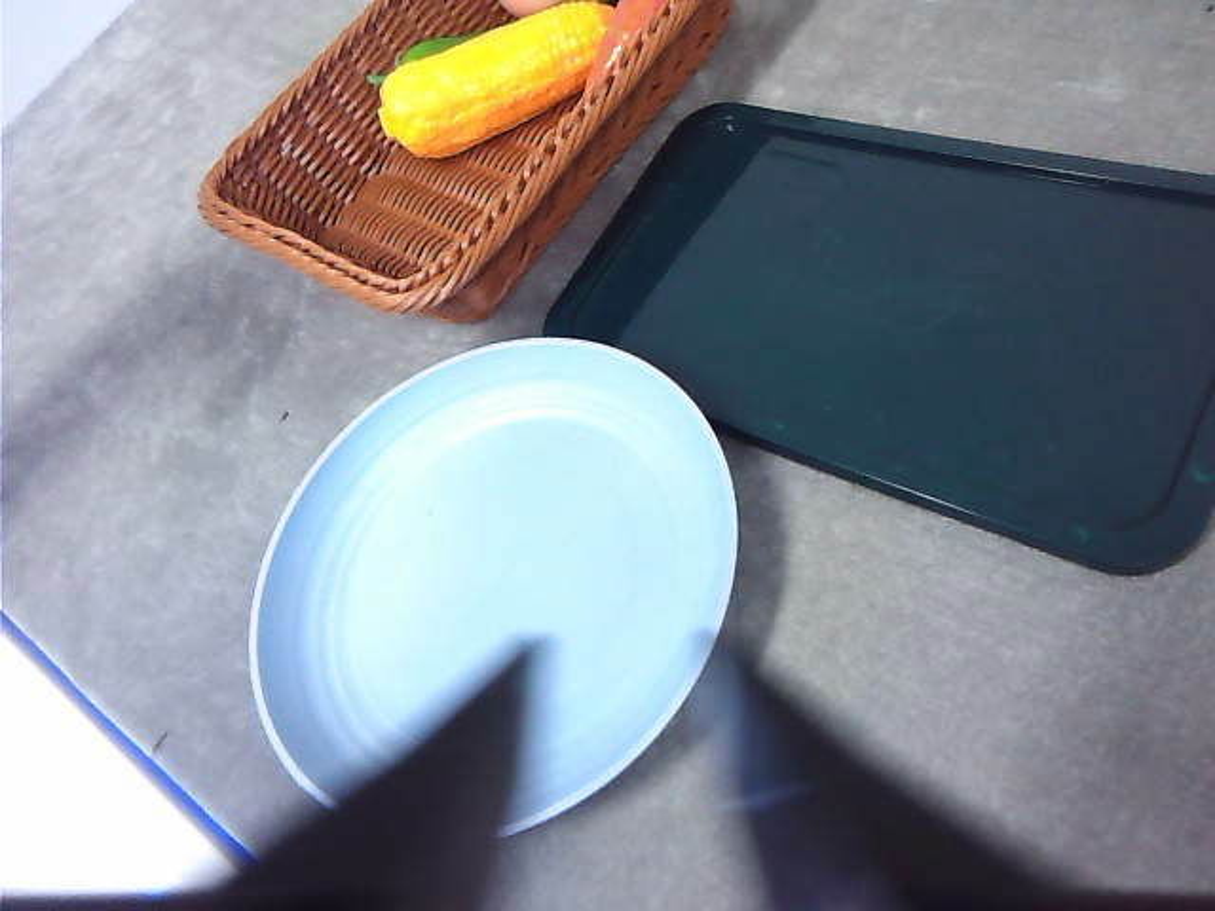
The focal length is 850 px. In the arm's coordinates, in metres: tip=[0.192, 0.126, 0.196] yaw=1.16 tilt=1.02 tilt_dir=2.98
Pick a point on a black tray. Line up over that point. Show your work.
Black tray: at (969, 327)
Spot straight below the gripper: (828, 860)
Offset right in the picture ≈ 0.077 m
Offset up in the picture ≈ 0.179 m
Picture right, in the arm's axes = (cos(yaw), sin(yaw)) = (cos(1.16), sin(1.16)) = (0.399, 0.917)
Picture up, in the arm's axes = (-sin(yaw), cos(yaw)) = (-0.917, 0.399)
Move = offset right × picture right + offset up × picture up = 0.077 × (0.399, 0.917) + 0.179 × (-0.917, 0.399) = (-0.133, 0.142) m
Goal = tip + move = (0.192, 0.126) + (-0.133, 0.142) = (0.059, 0.268) m
Length of the move = √((-0.133)² + 0.142²) = 0.195 m
Lined up before moving (within 0.02 m)? 0.195 ≥ 0.02, so no
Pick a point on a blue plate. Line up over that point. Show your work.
Blue plate: at (534, 492)
Spot straight below the gripper: (828, 860)
Offset right in the picture ≈ -0.103 m
Offset up in the picture ≈ 0.143 m
Picture right, in the arm's axes = (cos(yaw), sin(yaw)) = (cos(1.16), sin(1.16)) = (0.399, 0.917)
Picture up, in the arm's axes = (-sin(yaw), cos(yaw)) = (-0.917, 0.399)
Move = offset right × picture right + offset up × picture up = -0.103 × (0.399, 0.917) + 0.143 × (-0.917, 0.399) = (-0.172, -0.037) m
Goal = tip + move = (0.192, 0.126) + (-0.172, -0.037) = (0.020, 0.089) m
Length of the move = √((-0.172)² + (-0.037)²) = 0.176 m
Lined up before moving (within 0.02 m)? 0.176 ≥ 0.02, so no
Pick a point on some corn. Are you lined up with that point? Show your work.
Corn: at (462, 95)
Spot straight below the gripper: (828, 860)
Offset right in the picture ≈ -0.127 m
Offset up in the picture ≈ 0.344 m
Picture right, in the arm's axes = (cos(yaw), sin(yaw)) = (cos(1.16), sin(1.16)) = (0.399, 0.917)
Picture up, in the arm's axes = (-sin(yaw), cos(yaw)) = (-0.917, 0.399)
Move = offset right × picture right + offset up × picture up = -0.127 × (0.399, 0.917) + 0.344 × (-0.917, 0.399) = (-0.366, 0.021) m
Goal = tip + move = (0.192, 0.126) + (-0.366, 0.021) = (-0.174, 0.147) m
Length of the move = √((-0.366)² + 0.021²) = 0.367 m
Lined up (within 0.02 m)? 0.367 ≥ 0.02, so no
